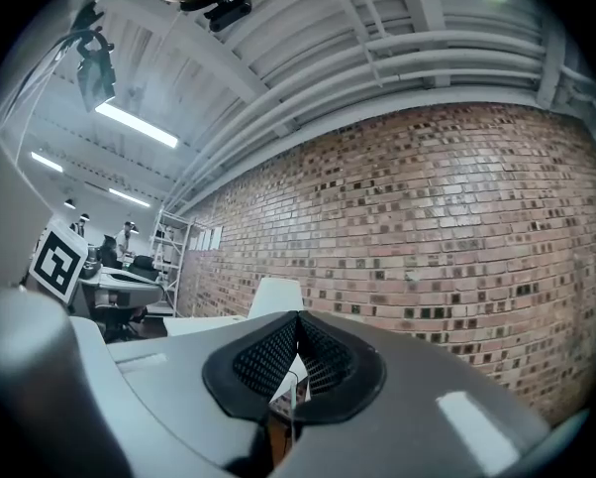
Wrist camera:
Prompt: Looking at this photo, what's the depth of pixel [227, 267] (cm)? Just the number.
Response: 144.4

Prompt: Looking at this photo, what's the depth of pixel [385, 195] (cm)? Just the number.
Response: 77.1

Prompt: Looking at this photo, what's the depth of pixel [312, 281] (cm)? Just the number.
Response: 89.3

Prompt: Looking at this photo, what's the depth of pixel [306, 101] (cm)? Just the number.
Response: 107.8

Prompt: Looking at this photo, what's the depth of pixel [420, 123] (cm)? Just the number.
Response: 71.2

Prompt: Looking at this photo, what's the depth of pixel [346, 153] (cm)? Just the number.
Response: 100.3

